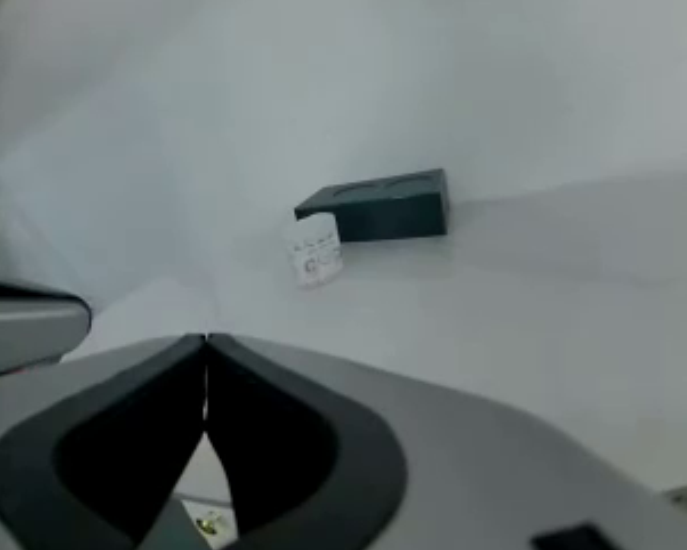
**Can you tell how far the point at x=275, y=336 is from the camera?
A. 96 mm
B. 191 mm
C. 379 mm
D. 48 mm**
C

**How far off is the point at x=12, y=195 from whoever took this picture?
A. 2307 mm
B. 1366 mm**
B

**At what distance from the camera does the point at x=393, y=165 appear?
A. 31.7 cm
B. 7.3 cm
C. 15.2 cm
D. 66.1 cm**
D

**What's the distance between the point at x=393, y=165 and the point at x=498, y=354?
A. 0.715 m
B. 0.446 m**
B

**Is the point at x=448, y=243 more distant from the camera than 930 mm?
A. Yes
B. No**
B

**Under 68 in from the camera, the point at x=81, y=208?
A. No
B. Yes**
B

